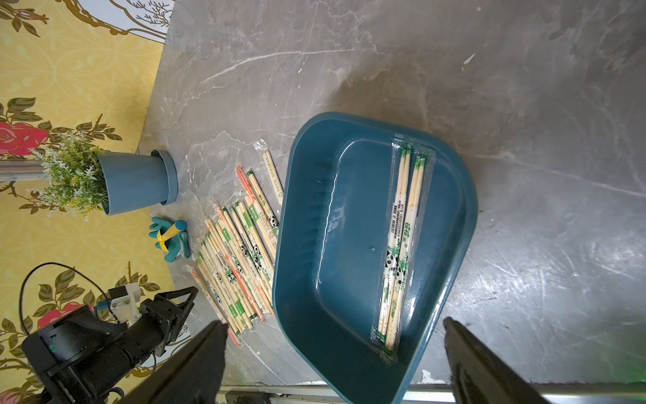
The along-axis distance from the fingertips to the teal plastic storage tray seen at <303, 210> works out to 0.158 m.
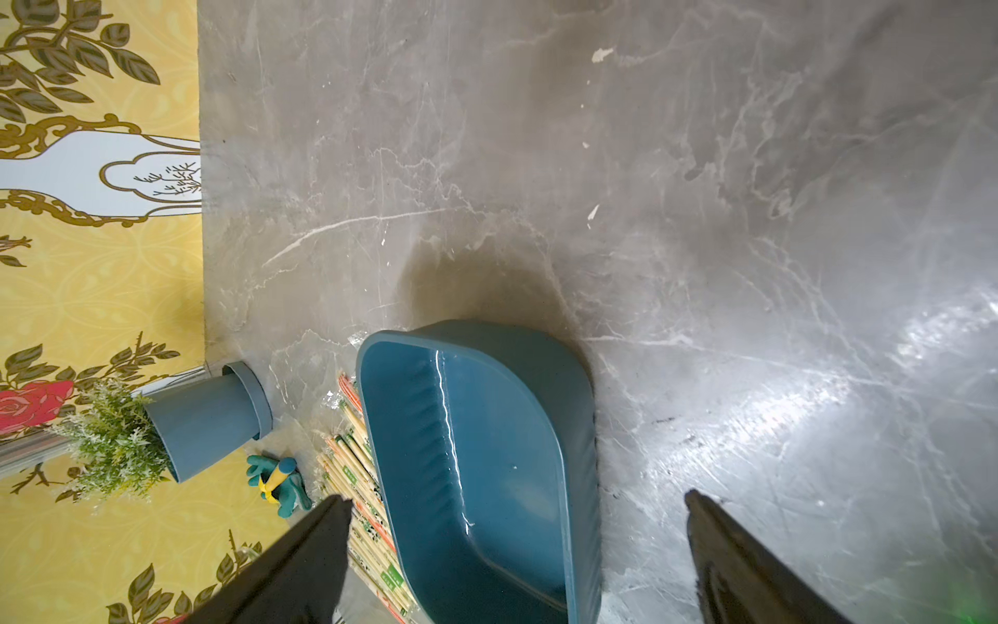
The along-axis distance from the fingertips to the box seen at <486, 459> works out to 0.143 m.
